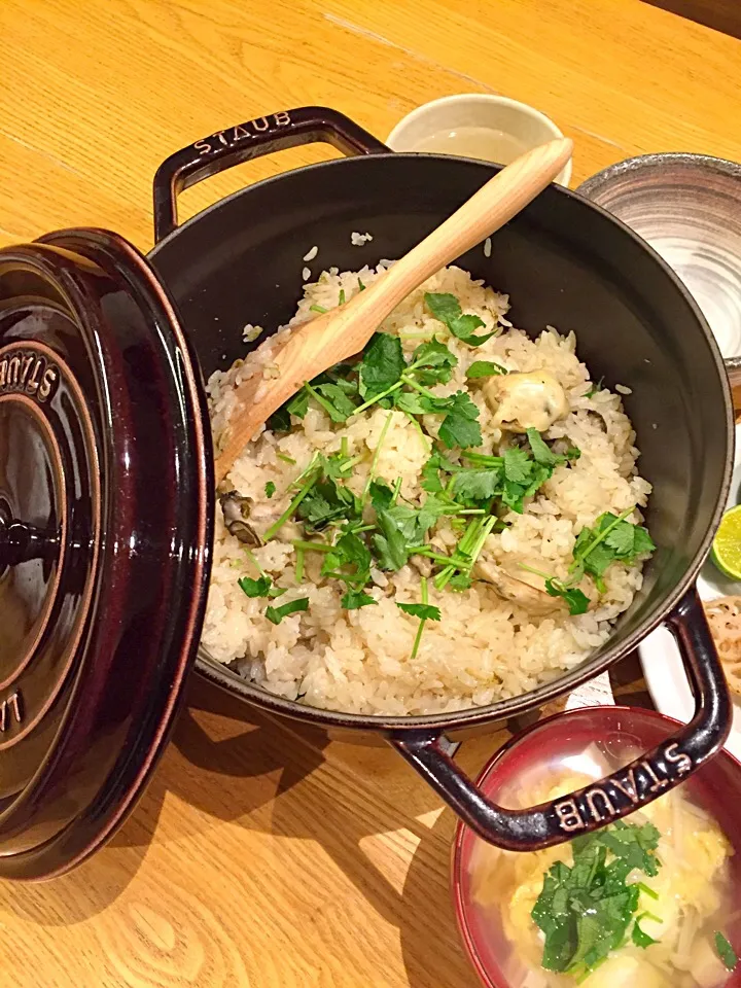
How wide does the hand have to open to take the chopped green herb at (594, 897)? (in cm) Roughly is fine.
5 cm
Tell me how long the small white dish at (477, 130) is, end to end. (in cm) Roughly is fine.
8 cm
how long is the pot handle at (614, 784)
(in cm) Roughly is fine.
10 cm
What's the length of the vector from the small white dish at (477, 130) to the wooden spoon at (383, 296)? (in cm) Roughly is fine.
16 cm
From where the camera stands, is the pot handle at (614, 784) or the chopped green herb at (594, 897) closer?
the pot handle
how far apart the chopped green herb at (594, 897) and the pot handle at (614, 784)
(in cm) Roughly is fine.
9 cm
